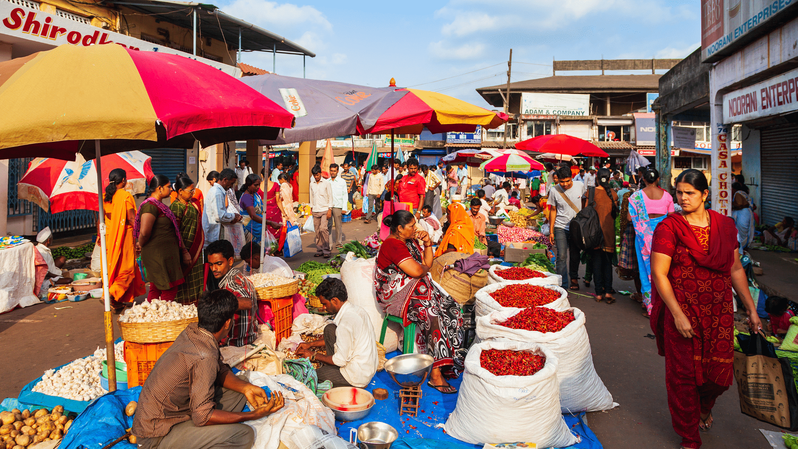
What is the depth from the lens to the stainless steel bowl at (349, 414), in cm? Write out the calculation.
Edges: (331, 409), (372, 405)
Actual size parallel to the image plane ≈ 31.8 cm
Size in the image = √((372 − 331)² + (409 − 405)²) = 41 px
Focal length ≈ 490 px
Distance from the camera = focal length × actual size / size in the image = 490 × 31.8 / 41 = 380.0 cm
